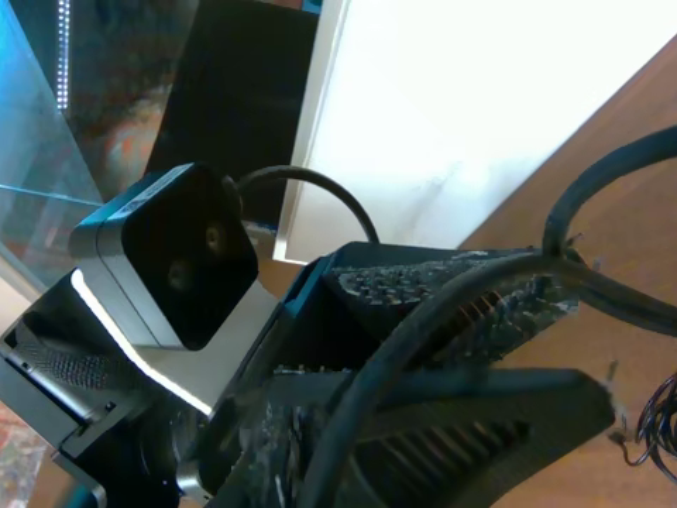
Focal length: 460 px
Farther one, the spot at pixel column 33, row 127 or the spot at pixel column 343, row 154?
spot at pixel column 33, row 127
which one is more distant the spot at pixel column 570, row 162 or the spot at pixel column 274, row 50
spot at pixel column 274, row 50
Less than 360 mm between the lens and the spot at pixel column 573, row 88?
No
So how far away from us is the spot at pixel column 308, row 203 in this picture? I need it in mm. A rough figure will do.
942
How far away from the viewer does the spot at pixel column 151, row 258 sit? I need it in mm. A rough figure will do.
124
